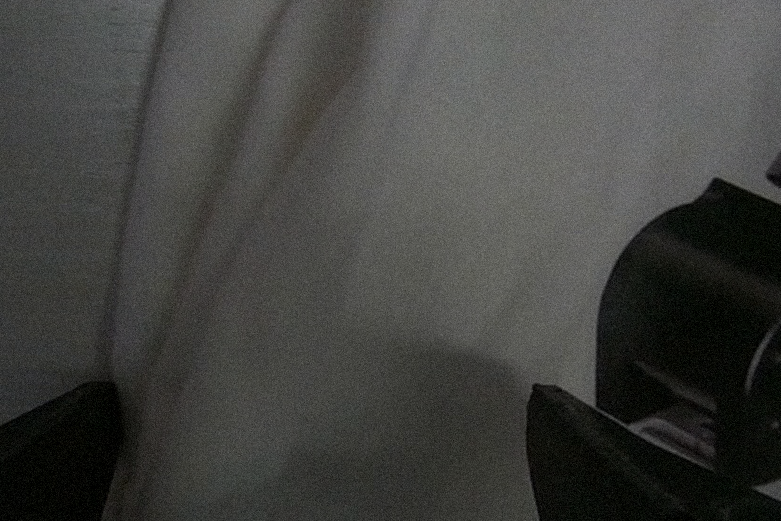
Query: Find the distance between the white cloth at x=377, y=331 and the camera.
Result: 6.0 inches
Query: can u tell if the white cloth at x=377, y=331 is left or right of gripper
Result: right
